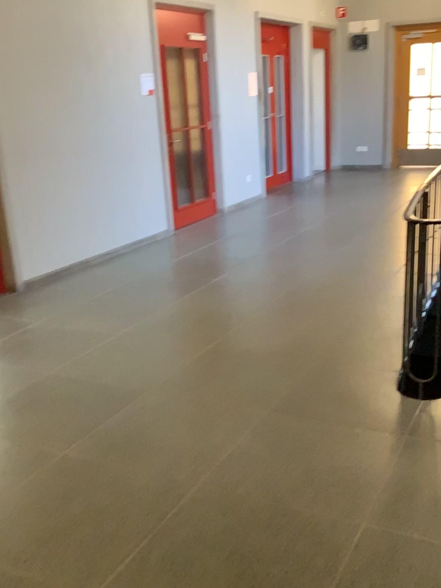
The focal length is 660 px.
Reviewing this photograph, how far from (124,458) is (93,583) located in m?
0.77

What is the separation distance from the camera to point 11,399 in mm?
3562

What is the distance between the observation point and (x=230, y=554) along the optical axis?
89.6 inches

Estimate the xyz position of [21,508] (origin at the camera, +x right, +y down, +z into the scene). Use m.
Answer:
(-0.77, 0.83, 2.62)

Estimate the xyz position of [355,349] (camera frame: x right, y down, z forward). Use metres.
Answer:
(0.81, 0.33, 3.97)

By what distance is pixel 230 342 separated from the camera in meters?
4.17

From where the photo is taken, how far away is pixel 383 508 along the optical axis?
96.8 inches

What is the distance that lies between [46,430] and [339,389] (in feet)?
4.84

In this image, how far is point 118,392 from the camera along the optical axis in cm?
358

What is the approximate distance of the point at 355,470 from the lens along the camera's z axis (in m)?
2.71

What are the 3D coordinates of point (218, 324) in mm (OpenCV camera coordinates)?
(-16, 207, 4524)

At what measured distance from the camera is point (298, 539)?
233cm

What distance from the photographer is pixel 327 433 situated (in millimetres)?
3014

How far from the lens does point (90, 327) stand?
4.60 m

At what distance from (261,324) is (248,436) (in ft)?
4.97
